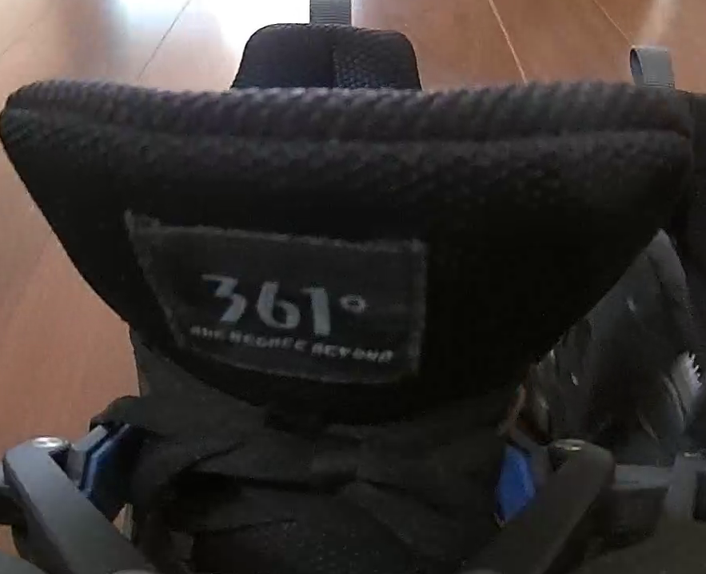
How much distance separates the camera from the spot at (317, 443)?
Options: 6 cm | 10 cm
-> 10 cm
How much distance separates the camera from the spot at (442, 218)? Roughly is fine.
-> 6 cm
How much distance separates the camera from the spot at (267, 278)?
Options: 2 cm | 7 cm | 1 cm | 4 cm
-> 7 cm
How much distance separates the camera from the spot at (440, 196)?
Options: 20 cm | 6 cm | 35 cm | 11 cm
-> 6 cm
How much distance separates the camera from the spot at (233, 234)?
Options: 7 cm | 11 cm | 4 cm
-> 7 cm
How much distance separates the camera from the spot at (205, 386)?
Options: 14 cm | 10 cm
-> 10 cm
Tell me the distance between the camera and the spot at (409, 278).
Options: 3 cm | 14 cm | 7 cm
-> 7 cm
